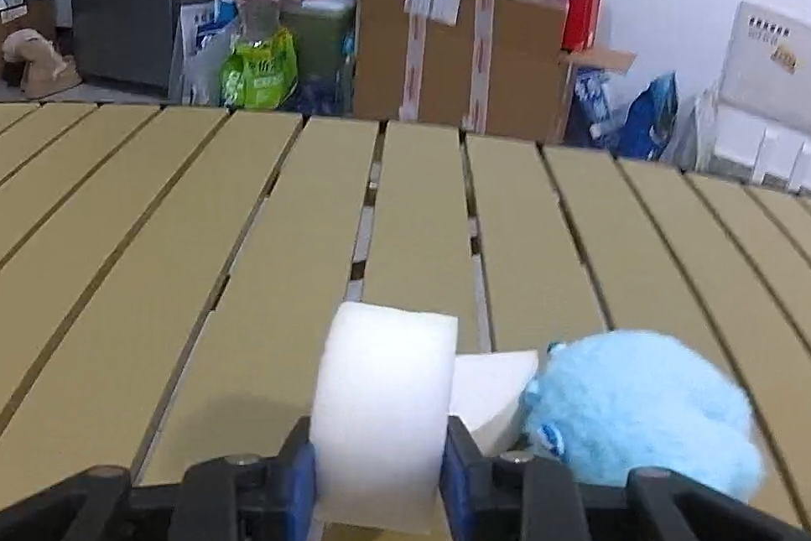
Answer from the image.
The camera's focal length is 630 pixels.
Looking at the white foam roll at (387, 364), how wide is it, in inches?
1.1 inches
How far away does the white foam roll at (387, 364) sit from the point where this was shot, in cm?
13.4 centimeters
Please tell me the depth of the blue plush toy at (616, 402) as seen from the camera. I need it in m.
0.185 meters
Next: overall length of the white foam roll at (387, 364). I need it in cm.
5.1 centimeters
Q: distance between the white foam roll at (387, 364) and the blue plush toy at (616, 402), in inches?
3.6 inches
